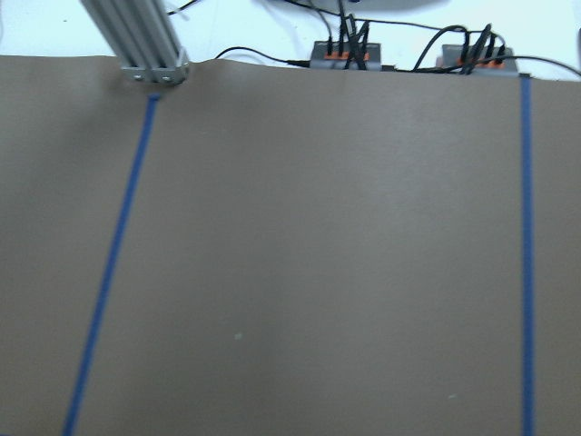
Prompt: i need the depth for the surface at (280,204)
(in centimeters) Tell me briefly.
Response: Looks like 42.4 cm.

Prompt: What distance is the surface at (13,380) from the camera at in centimeters? Answer in a sentence.
Response: Its depth is about 39.3 cm.

Prompt: What's the distance from my viewpoint to the surface at (403,109) in centimeters? Tell me briefly.
Response: Somewhere near 44.4 cm.

Prompt: Camera distance of the surface at (490,215) in centimeters? Answer in a sentence.
Response: It's about 40.4 cm away.

Prompt: From the camera, how far is the surface at (388,295) in centimeters? Tell me briefly.
Response: Roughly 38.9 cm.

Prompt: Can you estimate how far the surface at (315,242) is from the surface at (388,295) in centimeters? Answer in a sentence.
Response: It's about 8.4 cm.

Prompt: So is the surface at (315,242) further from the camera than 20 cm, would you say?
Response: yes

